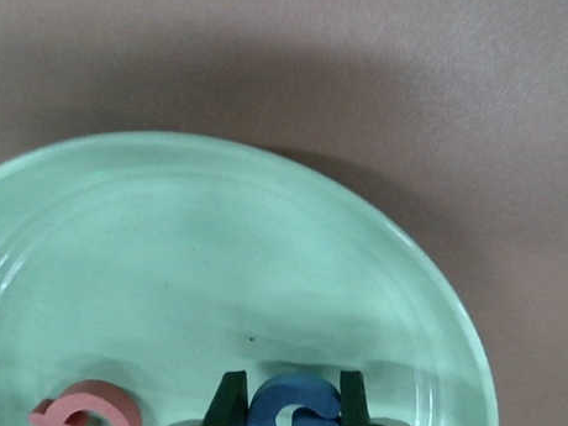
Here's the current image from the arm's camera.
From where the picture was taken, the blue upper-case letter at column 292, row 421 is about 15 cm away.
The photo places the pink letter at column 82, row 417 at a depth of 18 cm.
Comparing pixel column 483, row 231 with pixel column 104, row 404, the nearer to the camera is pixel column 483, row 231.
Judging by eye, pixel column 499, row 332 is 15 cm from the camera.
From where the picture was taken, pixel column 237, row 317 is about 16 cm away.
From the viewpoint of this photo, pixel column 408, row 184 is 15 cm away.
